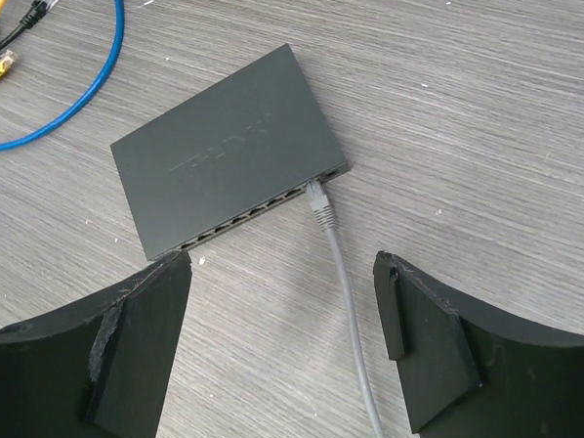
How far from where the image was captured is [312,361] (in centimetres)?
26.0

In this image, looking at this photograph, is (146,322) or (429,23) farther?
(429,23)

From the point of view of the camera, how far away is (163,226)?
0.897 ft

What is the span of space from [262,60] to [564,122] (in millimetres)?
205

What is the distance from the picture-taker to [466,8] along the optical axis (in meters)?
0.268

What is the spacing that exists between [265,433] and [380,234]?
0.516 ft

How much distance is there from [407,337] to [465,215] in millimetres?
158

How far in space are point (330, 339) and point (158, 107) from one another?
232mm

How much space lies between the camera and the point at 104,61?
342 mm

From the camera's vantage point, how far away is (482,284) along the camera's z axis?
0.792ft

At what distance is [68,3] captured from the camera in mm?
363

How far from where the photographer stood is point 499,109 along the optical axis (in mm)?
253

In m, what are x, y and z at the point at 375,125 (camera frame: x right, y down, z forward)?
(0.059, -0.066, 0.272)

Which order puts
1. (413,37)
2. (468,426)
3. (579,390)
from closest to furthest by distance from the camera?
(579,390) < (468,426) < (413,37)

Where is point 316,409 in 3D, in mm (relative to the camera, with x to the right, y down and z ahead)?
(16, 127, 255)

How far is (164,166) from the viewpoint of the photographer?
280 millimetres

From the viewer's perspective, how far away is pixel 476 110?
25.7 centimetres

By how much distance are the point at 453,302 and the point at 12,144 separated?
0.402m

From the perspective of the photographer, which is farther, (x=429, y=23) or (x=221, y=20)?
(x=221, y=20)

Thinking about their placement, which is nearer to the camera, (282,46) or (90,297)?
(90,297)

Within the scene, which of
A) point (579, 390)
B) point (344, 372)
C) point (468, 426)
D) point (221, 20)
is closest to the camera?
point (579, 390)

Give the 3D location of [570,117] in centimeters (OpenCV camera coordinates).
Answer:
(17.8, -6.4, 24.2)

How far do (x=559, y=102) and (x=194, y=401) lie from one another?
32.1 centimetres
